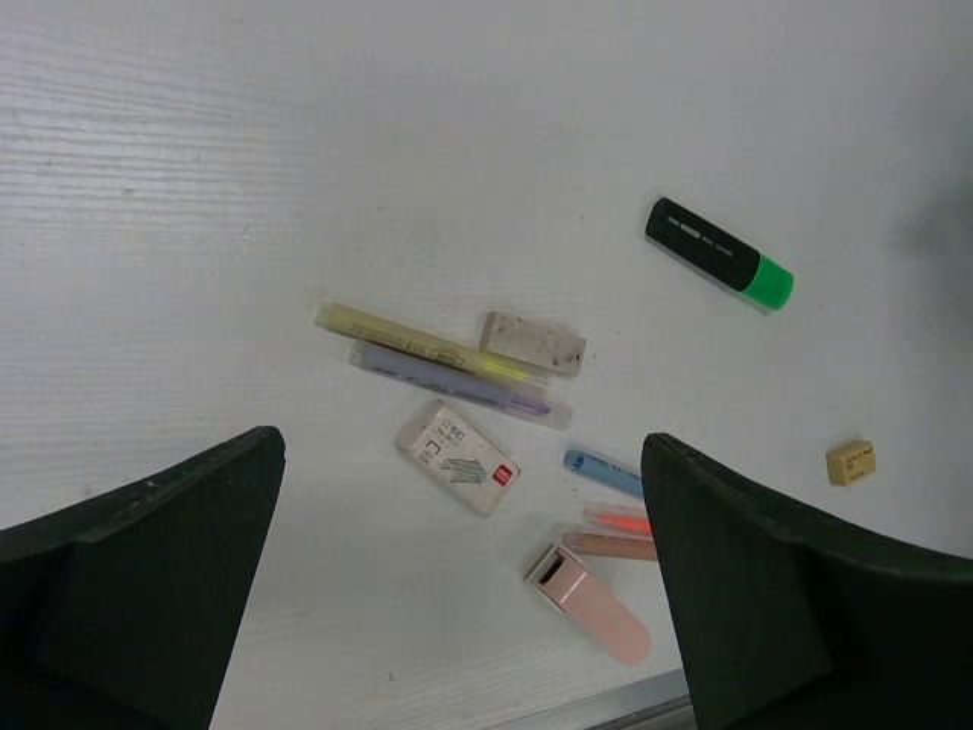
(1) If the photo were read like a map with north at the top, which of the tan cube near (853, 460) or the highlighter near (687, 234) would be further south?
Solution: the tan cube
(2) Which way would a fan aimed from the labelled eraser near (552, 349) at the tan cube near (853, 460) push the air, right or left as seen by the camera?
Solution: right
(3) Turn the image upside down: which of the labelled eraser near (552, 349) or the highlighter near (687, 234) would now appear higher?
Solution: the labelled eraser
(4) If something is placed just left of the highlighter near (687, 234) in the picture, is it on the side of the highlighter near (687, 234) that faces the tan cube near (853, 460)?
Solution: no
